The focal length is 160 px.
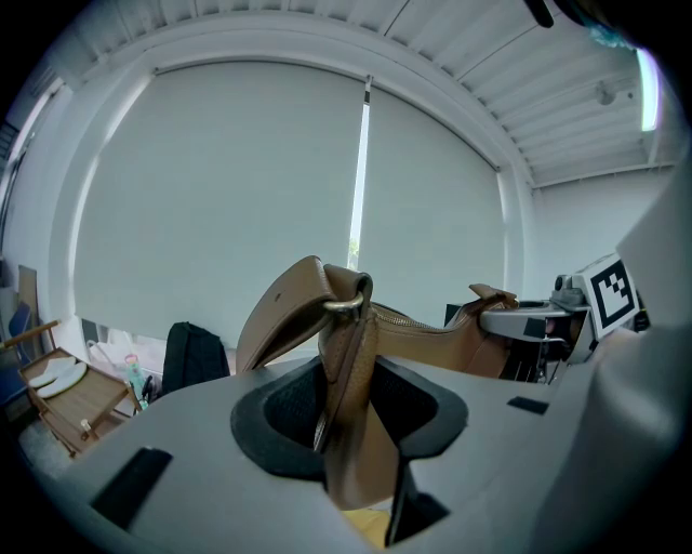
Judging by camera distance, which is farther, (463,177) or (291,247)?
(463,177)

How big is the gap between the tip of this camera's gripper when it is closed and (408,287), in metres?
0.838

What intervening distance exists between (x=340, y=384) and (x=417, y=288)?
919mm

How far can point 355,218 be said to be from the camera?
77.1cm

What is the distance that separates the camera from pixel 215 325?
1.894ft

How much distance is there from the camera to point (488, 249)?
1.223 meters

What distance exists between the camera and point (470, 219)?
1.109m

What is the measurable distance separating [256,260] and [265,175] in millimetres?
388

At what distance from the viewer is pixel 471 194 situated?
1126 mm

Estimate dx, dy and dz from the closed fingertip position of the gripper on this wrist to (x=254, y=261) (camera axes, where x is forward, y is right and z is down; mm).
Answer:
(523, -406, -117)

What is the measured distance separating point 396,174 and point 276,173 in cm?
65.6

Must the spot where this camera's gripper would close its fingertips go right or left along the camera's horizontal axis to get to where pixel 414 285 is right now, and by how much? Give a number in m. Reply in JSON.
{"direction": "right", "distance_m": 0.373}

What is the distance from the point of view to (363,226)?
0.781 m

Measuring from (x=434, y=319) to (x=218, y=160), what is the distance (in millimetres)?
1475

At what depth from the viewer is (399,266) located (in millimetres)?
856

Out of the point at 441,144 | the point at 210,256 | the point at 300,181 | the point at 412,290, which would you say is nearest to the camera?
the point at 210,256

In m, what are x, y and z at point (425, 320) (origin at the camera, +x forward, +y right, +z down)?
(0.940, 0.479, 0.278)

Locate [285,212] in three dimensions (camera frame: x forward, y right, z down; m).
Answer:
(0.667, -0.277, -0.283)

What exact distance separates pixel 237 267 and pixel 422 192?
1.102 meters

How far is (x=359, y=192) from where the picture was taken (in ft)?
2.545

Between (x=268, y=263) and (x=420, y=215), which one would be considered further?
(x=420, y=215)

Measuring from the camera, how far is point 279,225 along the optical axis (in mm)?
662

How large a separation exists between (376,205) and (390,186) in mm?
162

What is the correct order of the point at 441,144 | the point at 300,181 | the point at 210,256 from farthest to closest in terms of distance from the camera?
the point at 441,144 > the point at 300,181 > the point at 210,256

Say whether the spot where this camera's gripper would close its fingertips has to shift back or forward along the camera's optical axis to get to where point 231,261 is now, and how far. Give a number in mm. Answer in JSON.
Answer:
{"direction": "forward", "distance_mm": 487}

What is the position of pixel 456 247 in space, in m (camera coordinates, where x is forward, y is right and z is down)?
(1.035, 0.778, -0.210)

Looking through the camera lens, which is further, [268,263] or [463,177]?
[463,177]
